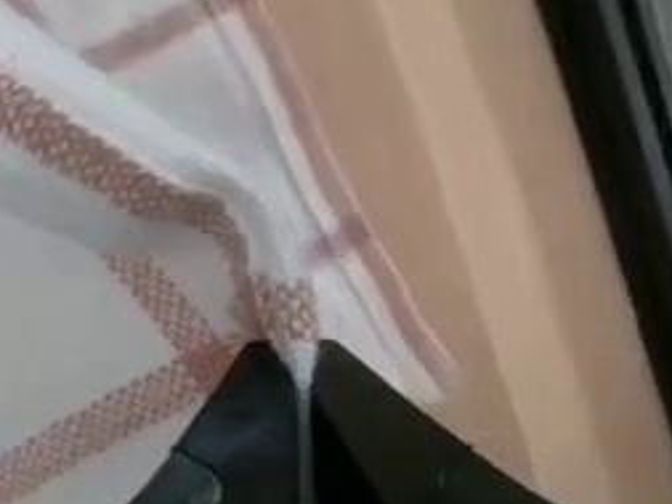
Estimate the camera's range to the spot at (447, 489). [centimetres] 7.0 centimeters
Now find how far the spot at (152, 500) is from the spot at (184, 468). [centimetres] 0.6 centimeters
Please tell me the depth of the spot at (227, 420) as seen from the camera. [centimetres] 8.0 centimeters
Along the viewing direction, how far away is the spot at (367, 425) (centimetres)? 8.1 centimeters
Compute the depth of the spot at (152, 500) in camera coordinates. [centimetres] 6.4 centimeters
